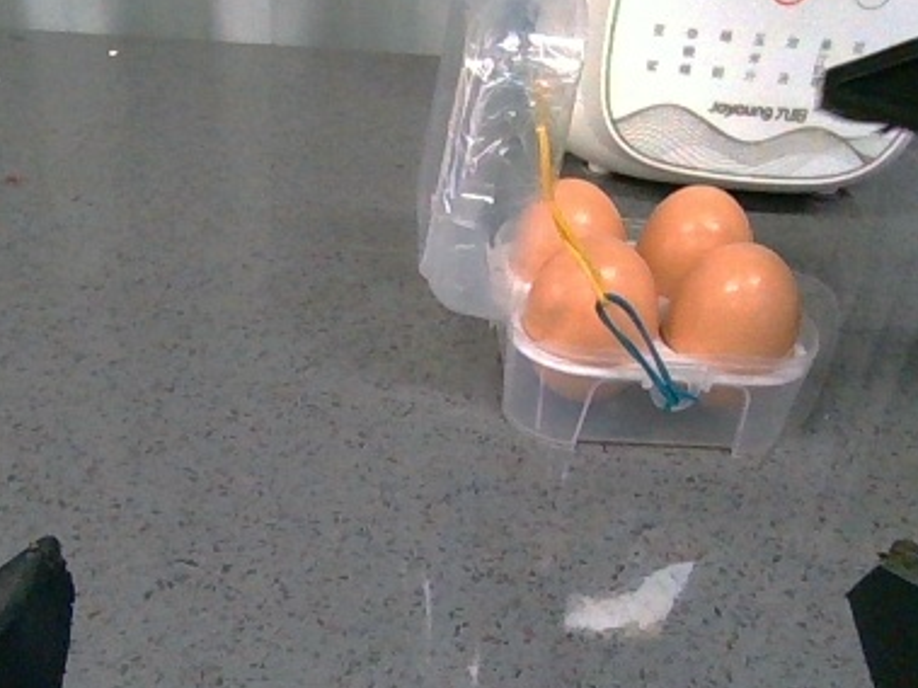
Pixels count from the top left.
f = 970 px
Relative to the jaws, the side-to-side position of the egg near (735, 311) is 4.0 in right.
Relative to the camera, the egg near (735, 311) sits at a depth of 11.8 in.
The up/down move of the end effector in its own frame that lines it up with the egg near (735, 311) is 2.5 in down.
